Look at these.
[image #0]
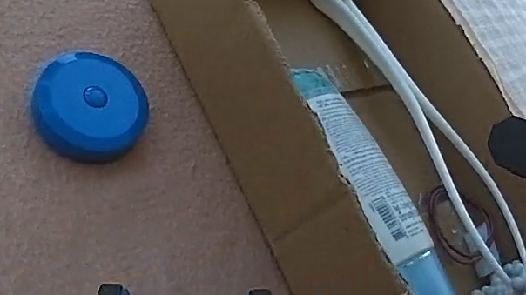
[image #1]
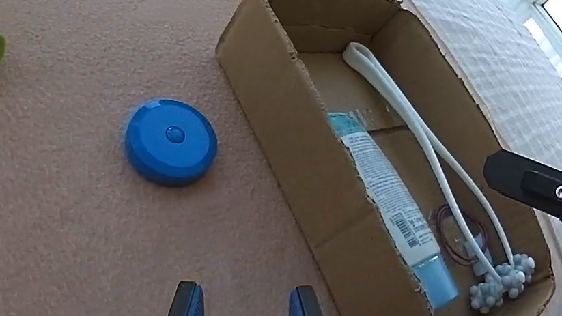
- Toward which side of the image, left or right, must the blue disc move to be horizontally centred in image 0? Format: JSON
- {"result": "right"}
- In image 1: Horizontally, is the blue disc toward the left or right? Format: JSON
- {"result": "left"}
